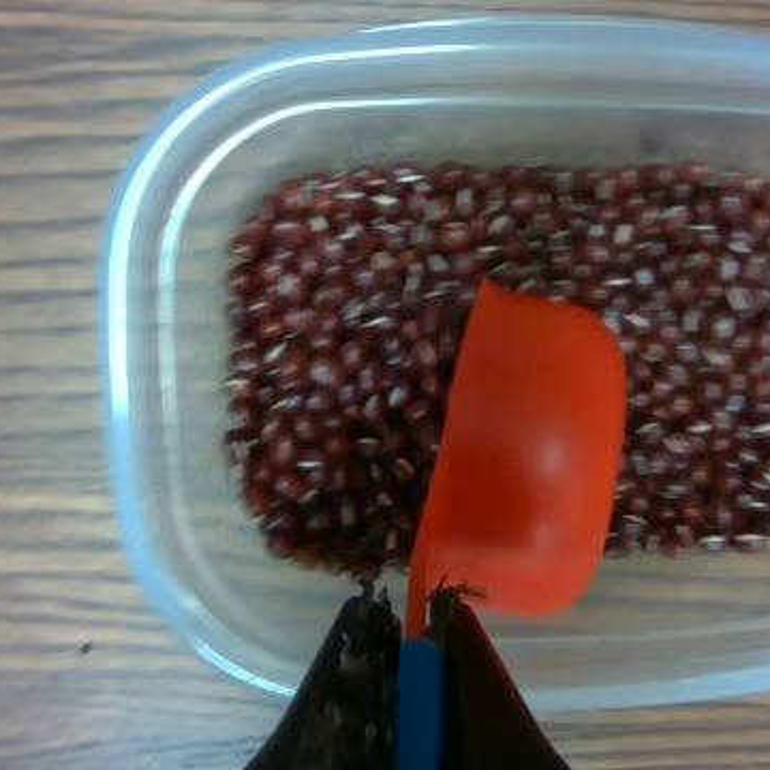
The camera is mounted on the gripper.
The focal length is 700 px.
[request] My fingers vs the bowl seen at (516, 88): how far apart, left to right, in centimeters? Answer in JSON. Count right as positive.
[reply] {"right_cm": 2.2}
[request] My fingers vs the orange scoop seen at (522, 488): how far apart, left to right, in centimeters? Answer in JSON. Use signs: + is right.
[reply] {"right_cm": 1.7}
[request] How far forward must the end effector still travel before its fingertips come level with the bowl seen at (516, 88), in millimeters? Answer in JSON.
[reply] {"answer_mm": 124}
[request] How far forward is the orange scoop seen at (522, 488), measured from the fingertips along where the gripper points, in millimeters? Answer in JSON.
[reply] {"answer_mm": 33}
